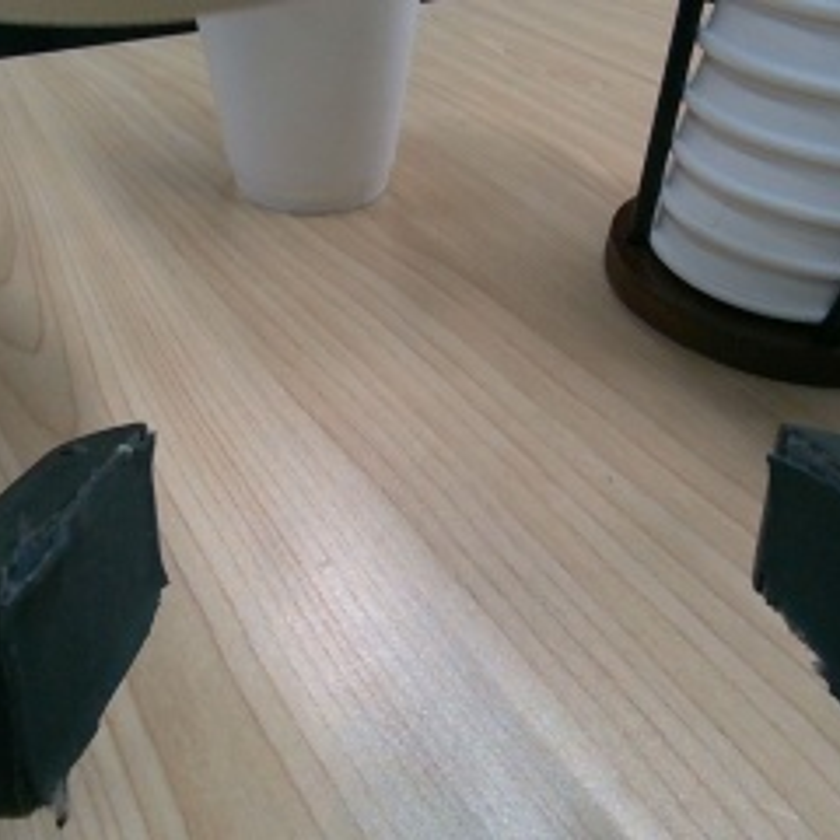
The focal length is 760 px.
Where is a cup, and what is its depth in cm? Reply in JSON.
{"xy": [306, 57], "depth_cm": 23.7}
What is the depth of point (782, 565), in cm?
8.9
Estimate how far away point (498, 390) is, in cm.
20.6
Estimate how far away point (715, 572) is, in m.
0.164
